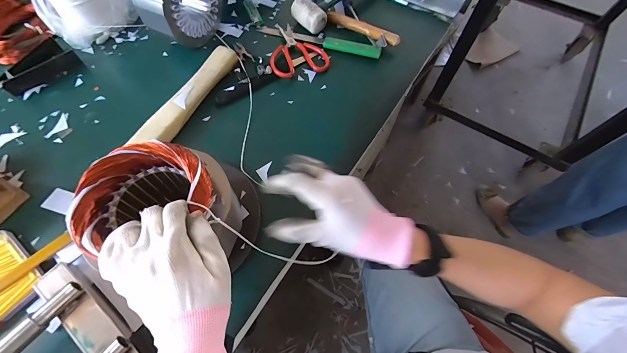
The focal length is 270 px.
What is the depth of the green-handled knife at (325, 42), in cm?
56.4
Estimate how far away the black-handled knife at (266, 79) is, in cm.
52.5
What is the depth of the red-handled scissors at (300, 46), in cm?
55.3
